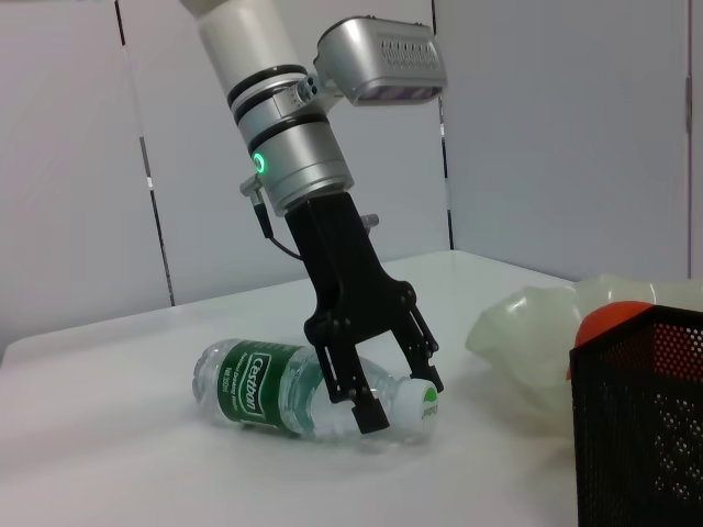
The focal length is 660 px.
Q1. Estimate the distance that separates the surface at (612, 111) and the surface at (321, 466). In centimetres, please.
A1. 45.2

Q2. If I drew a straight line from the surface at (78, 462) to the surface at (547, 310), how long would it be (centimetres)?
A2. 36.4

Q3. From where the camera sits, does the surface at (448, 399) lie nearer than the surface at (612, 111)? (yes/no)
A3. Yes.

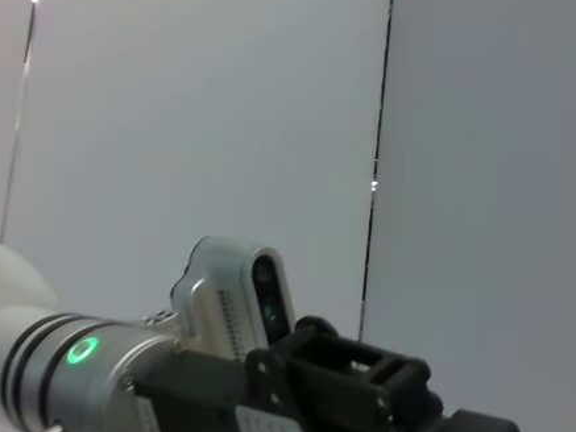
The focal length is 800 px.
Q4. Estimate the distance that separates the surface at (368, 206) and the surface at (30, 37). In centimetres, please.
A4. 40.9

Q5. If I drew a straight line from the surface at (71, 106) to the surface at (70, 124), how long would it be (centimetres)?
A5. 1.8

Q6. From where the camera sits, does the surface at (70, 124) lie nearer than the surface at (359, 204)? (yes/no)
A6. Yes.

